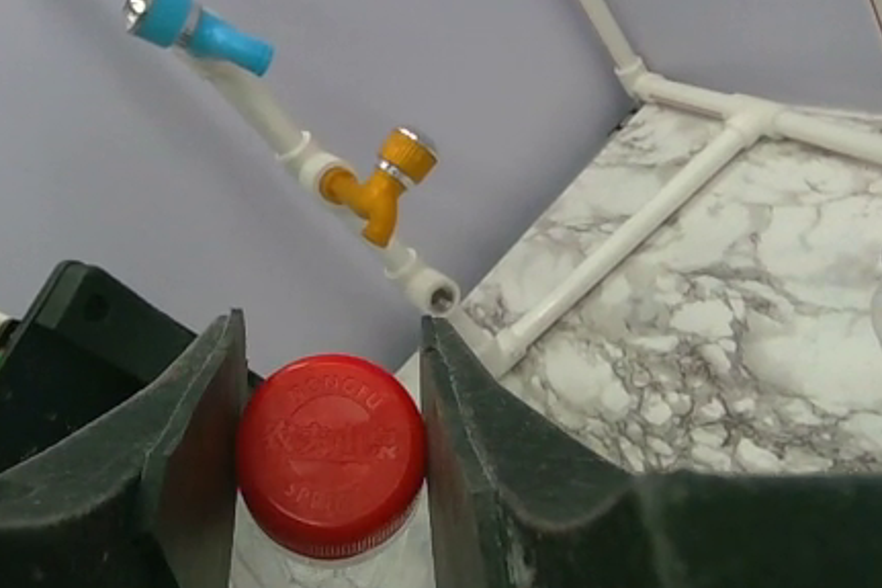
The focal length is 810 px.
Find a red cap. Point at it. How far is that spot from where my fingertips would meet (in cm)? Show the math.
Where the fingertips would meet: at (341, 336), depth ≈ 14.9 cm
Red cap: at (332, 431), depth ≈ 13.1 cm
Forward = object depth − fingertip depth = 13.1 − 14.9 = -1.8 cm
Right of the fingertips ≈ -0.1 cm
Down from the fingertips ≈ 1.3 cm
Distance = √(forward² + right² + down²) = √((-1.8)² + (-0.1)² + 1.3²) = 2.2 cm
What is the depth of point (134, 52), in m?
0.72
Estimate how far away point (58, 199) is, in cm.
72.2
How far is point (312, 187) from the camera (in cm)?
62.0
